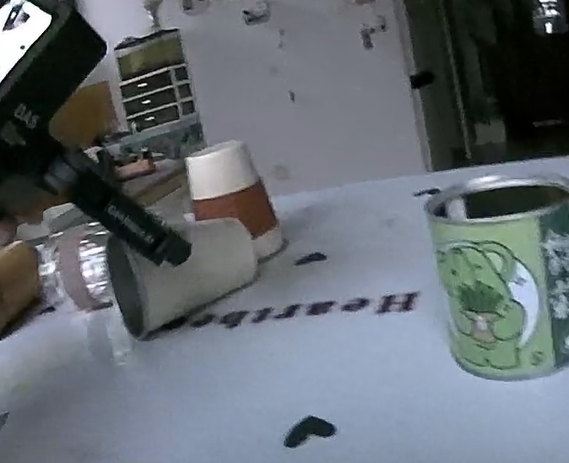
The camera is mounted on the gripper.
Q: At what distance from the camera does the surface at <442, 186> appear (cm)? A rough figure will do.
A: approx. 62 cm
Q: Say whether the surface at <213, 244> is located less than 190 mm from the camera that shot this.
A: no
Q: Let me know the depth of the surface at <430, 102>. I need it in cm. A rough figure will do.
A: approx. 302 cm
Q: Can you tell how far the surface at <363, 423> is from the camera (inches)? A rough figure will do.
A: approx. 11 in
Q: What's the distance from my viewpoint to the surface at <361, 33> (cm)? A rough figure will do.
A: approx. 278 cm
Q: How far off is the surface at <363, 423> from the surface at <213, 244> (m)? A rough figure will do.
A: approx. 0.22 m
